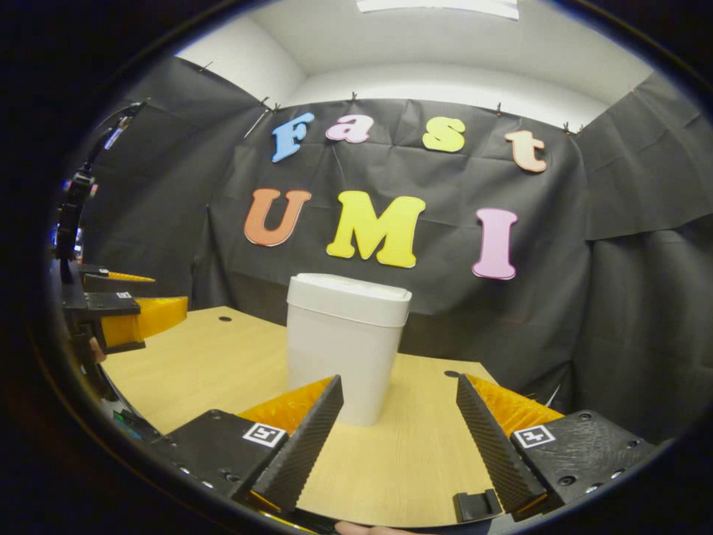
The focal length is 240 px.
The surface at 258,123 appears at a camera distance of 1106 mm.
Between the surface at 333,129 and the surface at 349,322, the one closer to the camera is the surface at 349,322.
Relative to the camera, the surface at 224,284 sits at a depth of 1022 mm.
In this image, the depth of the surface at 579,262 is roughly 606 mm.
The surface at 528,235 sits 692 mm from the camera.
